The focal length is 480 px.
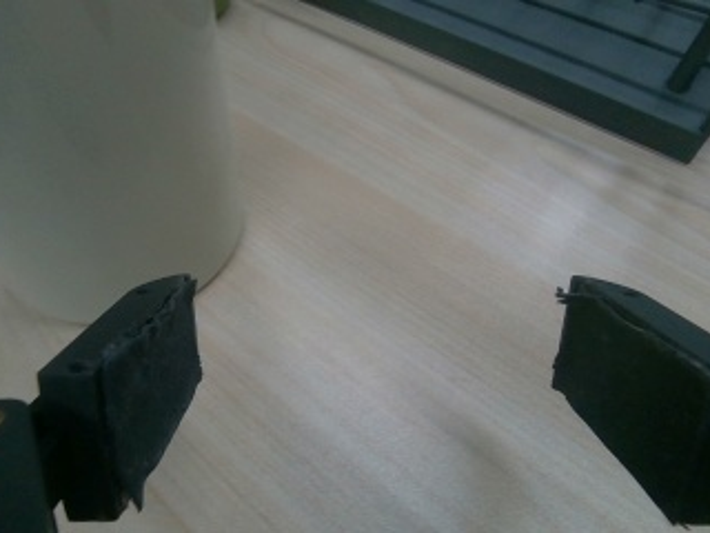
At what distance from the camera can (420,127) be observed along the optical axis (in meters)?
0.207

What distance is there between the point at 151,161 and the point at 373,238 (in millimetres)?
81

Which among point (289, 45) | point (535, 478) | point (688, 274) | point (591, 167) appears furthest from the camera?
point (289, 45)

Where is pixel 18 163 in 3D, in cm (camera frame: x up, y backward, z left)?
(2.0, -9.0, 6.5)

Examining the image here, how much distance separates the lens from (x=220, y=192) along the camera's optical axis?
134 mm

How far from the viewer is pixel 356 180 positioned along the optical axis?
0.603 ft

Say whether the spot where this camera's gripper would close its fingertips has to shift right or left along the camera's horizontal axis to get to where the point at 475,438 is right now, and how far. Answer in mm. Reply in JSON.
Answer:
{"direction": "right", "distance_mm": 28}

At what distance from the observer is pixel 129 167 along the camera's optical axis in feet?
0.333

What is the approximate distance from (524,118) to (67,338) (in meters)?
0.196

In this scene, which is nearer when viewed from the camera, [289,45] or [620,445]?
[620,445]

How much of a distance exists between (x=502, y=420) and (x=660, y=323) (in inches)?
2.48

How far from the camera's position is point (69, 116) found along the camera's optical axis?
0.285 ft

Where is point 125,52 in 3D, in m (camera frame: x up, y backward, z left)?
(0.039, -0.086, 0.042)

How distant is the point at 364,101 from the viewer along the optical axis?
8.51 inches

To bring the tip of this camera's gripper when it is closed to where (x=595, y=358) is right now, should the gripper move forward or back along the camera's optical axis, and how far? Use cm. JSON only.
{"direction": "back", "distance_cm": 2.7}

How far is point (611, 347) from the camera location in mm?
82

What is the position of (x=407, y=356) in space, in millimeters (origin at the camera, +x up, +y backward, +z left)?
(-26, -139, -15)

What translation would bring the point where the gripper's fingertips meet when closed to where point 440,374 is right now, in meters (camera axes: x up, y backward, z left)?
(-0.024, -0.024, -0.020)

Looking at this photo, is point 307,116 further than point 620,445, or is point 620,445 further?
point 307,116

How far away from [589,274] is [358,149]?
3.79 inches

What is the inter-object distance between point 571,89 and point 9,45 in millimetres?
209

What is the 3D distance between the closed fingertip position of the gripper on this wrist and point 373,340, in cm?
3.3

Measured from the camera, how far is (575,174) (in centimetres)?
19.4

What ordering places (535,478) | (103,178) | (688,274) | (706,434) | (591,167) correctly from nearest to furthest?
(706,434) → (103,178) → (535,478) → (688,274) → (591,167)

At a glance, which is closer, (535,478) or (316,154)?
(535,478)

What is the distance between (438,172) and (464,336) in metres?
0.073

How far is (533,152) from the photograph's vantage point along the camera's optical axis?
0.658 ft
